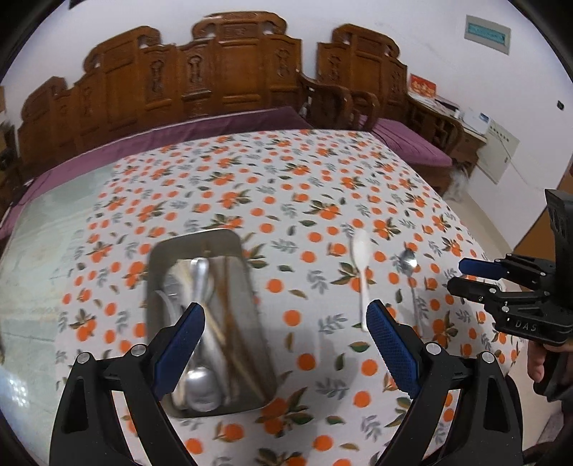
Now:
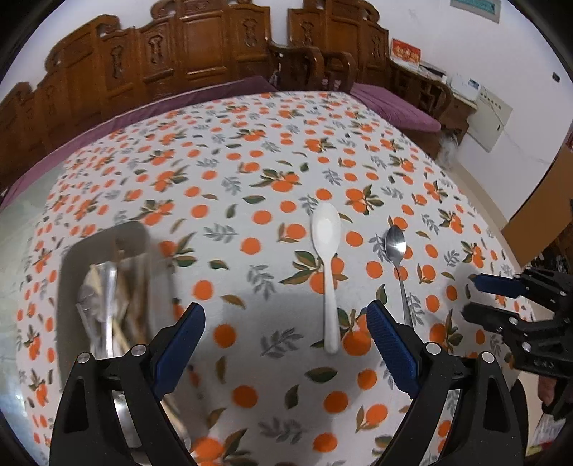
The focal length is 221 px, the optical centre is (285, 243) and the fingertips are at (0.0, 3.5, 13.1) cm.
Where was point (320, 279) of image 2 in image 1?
[357, 282]
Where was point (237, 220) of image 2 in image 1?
[297, 238]
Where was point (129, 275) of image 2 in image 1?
[213, 271]
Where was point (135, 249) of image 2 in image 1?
[216, 251]
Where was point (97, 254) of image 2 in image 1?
[184, 252]
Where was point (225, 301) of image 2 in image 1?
[291, 294]
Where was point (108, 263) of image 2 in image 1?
[201, 259]
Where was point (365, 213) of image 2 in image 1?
[387, 238]
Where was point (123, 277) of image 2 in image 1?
[211, 271]
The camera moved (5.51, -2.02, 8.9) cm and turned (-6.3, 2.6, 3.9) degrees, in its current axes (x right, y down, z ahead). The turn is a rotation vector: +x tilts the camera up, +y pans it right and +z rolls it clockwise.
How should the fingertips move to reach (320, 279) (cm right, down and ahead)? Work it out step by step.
In image 1: (357, 282)
Lens distortion: too large to triangulate
Depth ≈ 21.4 cm
Right of the camera = (x − centre x) × depth ÷ focal length = (320 − 285) × 21.4 ÷ 221 = 3.4 cm
Down from the camera = (y − centre y) × depth ÷ focal length = (279 − 243) × 21.4 ÷ 221 = 3.5 cm
Offset = (right, down, depth) − fingertips = (3.4, 3.5, 21.4) − (0.0, 3.5, 13.1) = (3.4, 0.0, 8.3) cm
If I closed now, would that point be between the fingertips? no
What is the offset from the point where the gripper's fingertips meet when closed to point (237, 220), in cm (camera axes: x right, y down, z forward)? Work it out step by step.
In image 1: (297, 238)
Lens distortion: small
With the camera's turn undone = (297, 238) rotated by (6.3, -2.6, -3.9) degrees = (286, 213)
Shift in x = 286 − 237 = 49 px
Pixels from centre = 286 − 285 = 1 px
Depth = (focal length × move right − pixels from centre × move ahead) ÷ shift = (221 × 5.51 − 1 × 8.9) ÷ 49 = (1217.71 − 8.9) ÷ 49 = 1208.81 ÷ 49 = 24.7 cm
Right of the camera = (x − centre x) × depth ÷ focal length = (237 − 285) × 24.7 ÷ 221 = -5.4 cm
Down from the camera = (y − centre y) × depth ÷ focal length = (220 − 243) × 24.7 ÷ 221 = -2.6 cm
Offset = (right, down, depth) − fingertips = (-5.4, -2.6, 24.7) − (0.0, 3.5, 13.1) = (-5.4, -6.1, 11.6) cm
If I closed now, would that point be between the fingertips? no
